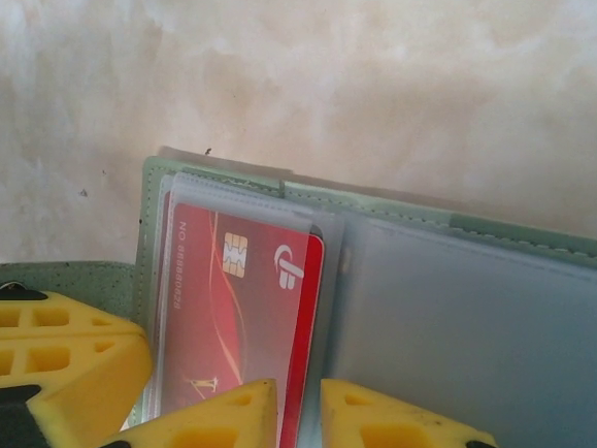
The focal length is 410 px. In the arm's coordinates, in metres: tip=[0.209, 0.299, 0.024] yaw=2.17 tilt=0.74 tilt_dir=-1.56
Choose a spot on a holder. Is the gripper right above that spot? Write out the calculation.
Holder: at (482, 333)
Spot straight below the gripper: (313, 390)
Gap right in the image ≈ 0.037 m
Gap up in the image ≈ 0.019 m
Image right, in the arm's axes = (cos(yaw), sin(yaw)) = (cos(2.17), sin(2.17)) = (-0.564, 0.826)
Image up, in the arm's axes = (-sin(yaw), cos(yaw)) = (-0.826, -0.564)
Move = gap right × image right + gap up × image up = 0.037 × (-0.564, 0.826) + 0.019 × (-0.826, -0.564) = (-0.037, 0.020) m
Goal = tip + move = (0.209, 0.299) + (-0.037, 0.020) = (0.172, 0.319) m
Length of the move = √((-0.037)² + 0.020²) = 0.042 m
Lined up (within 0.02 m)? 0.042 ≥ 0.02, so no
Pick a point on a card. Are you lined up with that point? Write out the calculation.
Card: at (226, 313)
Spot straight below the gripper: (313, 390)
Gap right in the image ≈ -0.029 m
Gap up in the image ≈ 0.015 m
Image right, in the arm's axes = (cos(yaw), sin(yaw)) = (cos(2.17), sin(2.17)) = (-0.564, 0.826)
Image up, in the arm's axes = (-sin(yaw), cos(yaw)) = (-0.826, -0.564)
Move = gap right × image right + gap up × image up = -0.029 × (-0.564, 0.826) + 0.015 × (-0.826, -0.564) = (0.004, -0.032) m
Goal = tip + move = (0.209, 0.299) + (0.004, -0.032) = (0.213, 0.267) m
Length of the move = √(0.004² + (-0.032)²) = 0.032 m
Lined up (within 0.02 m)? 0.032 ≥ 0.02, so no
